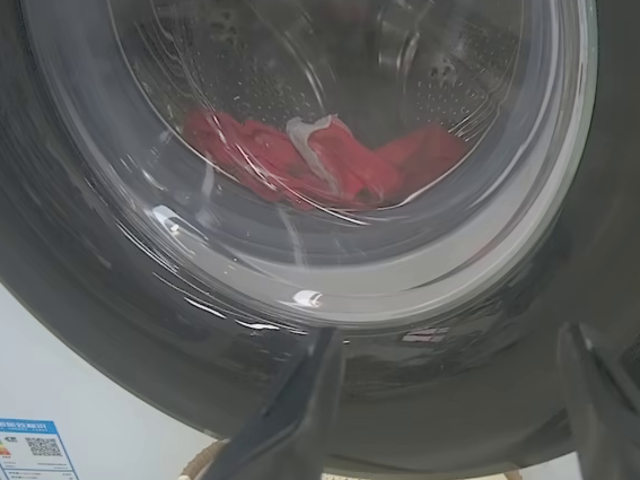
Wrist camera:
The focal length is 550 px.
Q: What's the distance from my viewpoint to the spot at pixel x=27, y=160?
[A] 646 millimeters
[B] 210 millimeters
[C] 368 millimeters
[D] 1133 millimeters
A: C
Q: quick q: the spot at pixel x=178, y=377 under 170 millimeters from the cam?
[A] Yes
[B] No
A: B
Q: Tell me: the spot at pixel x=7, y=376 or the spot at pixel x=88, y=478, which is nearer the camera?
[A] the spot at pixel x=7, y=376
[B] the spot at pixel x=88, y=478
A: A
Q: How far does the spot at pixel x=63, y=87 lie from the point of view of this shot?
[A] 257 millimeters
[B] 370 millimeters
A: B
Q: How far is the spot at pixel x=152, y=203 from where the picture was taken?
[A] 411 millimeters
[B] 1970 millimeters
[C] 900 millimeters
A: A
